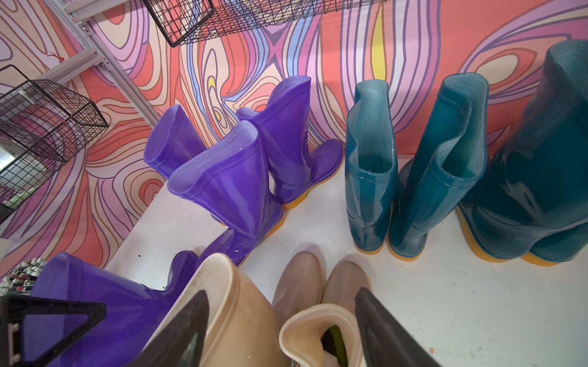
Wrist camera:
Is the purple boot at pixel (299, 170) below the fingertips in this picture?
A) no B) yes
A
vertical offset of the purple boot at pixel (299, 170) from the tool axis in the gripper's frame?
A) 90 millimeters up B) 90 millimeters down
B
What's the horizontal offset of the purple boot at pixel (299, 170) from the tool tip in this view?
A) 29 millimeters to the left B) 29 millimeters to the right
B
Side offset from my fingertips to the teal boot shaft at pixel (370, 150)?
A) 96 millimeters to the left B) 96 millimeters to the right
B
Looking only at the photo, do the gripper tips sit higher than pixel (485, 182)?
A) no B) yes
A
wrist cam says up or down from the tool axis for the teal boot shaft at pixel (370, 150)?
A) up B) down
A
